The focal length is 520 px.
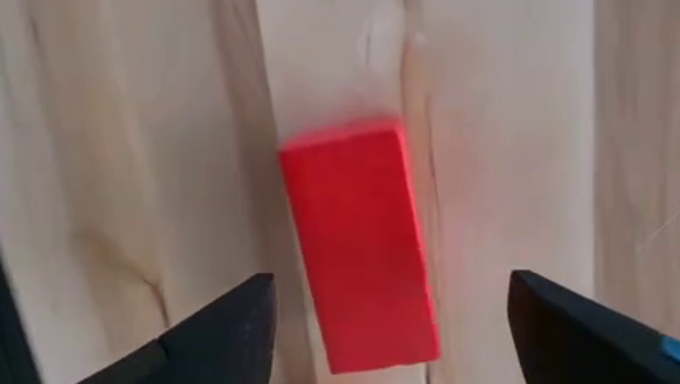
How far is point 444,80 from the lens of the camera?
144 mm

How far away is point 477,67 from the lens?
0.142 metres

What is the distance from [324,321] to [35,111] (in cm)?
10.8

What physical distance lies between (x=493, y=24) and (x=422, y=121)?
0.104 feet

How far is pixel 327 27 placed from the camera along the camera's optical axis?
0.468 ft

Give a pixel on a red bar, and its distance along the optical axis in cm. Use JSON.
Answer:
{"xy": [359, 241], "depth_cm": 12.7}

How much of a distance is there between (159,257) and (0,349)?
66 mm

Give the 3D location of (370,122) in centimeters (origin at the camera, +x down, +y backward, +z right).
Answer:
(-2.0, -14.8, 0.9)

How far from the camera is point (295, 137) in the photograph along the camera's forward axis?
5.94 inches

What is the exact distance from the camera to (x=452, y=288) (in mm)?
160

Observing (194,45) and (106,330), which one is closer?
(194,45)

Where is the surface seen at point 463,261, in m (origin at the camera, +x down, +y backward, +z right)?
(0.021, -0.157, 0.038)

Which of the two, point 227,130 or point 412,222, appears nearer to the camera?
point 412,222

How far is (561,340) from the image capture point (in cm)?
8.2

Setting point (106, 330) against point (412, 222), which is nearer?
point (412, 222)

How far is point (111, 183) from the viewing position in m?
0.160

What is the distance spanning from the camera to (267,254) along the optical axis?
0.162 metres

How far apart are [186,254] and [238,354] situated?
0.299 feet
